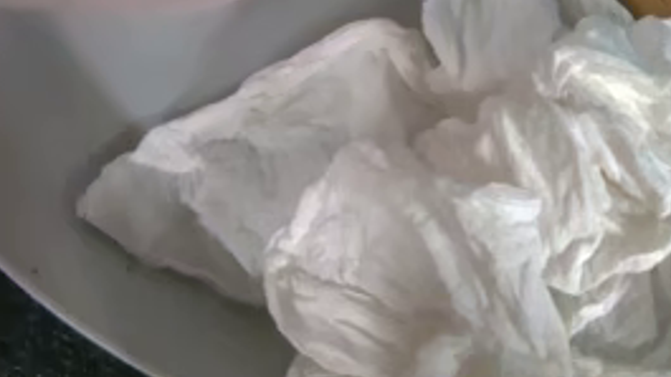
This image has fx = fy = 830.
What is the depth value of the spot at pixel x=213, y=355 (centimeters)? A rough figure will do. 13 cm
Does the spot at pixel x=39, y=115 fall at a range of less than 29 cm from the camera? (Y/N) Y
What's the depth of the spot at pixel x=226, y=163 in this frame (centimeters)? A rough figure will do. 14 cm
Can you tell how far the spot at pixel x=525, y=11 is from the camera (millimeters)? 112 mm
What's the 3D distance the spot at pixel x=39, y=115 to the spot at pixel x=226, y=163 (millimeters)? 28 mm
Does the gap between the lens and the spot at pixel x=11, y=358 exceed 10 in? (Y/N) N
